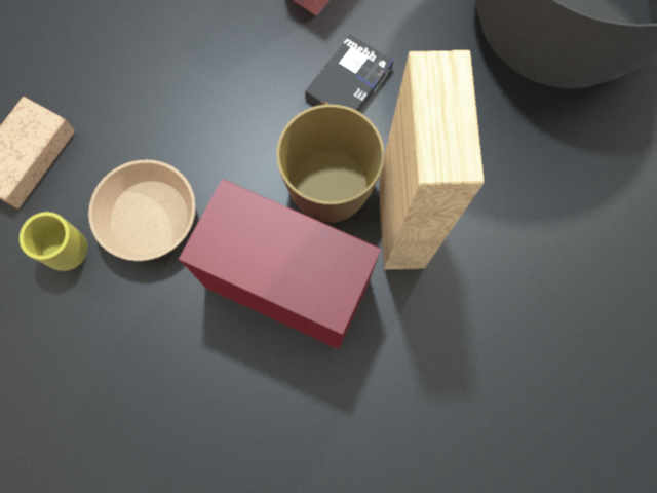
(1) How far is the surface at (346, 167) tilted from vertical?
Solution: Around 90 deg.
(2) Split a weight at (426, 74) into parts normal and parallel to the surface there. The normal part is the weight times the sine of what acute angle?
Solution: Around 90 deg.
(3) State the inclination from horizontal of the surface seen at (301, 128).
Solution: Around 85 deg.
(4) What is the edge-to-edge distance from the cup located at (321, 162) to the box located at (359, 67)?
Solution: Around 2.1 cm.
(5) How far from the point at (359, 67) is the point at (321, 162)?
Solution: Around 8.1 cm.
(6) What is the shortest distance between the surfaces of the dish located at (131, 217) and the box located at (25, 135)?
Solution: Around 5.2 cm.
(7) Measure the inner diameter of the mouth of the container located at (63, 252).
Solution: Around 2.8 cm.
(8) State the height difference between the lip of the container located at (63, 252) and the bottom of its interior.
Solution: Around 3.0 cm.
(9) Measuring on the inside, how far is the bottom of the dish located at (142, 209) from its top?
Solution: Around 1.8 cm.
